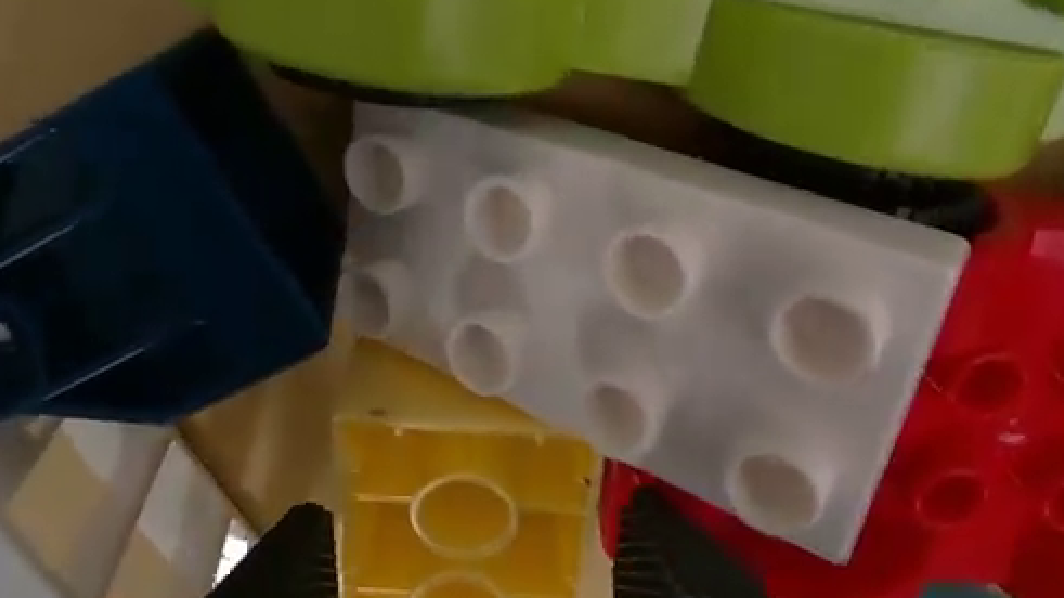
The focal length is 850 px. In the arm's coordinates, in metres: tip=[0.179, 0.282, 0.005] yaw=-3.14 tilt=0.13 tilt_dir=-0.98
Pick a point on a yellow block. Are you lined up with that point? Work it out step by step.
Yellow block: pixel (462, 564)
Where the gripper would land: (481, 510)
Gap right in the picture ≈ -0.002 m
Gap up in the picture ≈ -0.009 m
Picture right, in the arm's axes = (cos(yaw), sin(yaw)) = (cos(-3.14), sin(-3.14)) = (-1.000, -0.002)
Picture up, in the arm's axes = (-sin(yaw), cos(yaw)) = (0.002, -1.000)
Move = gap right × picture right + gap up × picture up = -0.002 × (-1.000, -0.002) + (-0.009) × (0.002, -1.000) = (0.002, 0.009) m
Goal = tip + move = (0.179, 0.282) + (0.002, 0.009) = (0.181, 0.291) m
Distance to move = √(0.002² + 0.009²) = 0.009 m
Lined up (within 0.02 m)? 0.009 < 0.02, so yes
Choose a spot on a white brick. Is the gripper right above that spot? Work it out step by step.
White brick: pixel (629, 282)
Where the gripper would land: (481, 510)
Gap right in the picture ≈ 0.015 m
Gap up in the picture ≈ 0.033 m
Picture right, in the arm's axes = (cos(yaw), sin(yaw)) = (cos(-3.14), sin(-3.14)) = (-1.000, -0.002)
Picture up, in the arm's axes = (-sin(yaw), cos(yaw)) = (0.002, -1.000)
Move = gap right × picture right + gap up × picture up = 0.015 × (-1.000, -0.002) + 0.033 × (0.002, -1.000) = (-0.015, -0.033) m
Goal = tip + move = (0.179, 0.282) + (-0.015, -0.033) = (0.164, 0.249) m
Distance to move = √((-0.015)² + (-0.033)²) = 0.036 m
Lined up (within 0.02 m)? 0.036 ≥ 0.02, so no
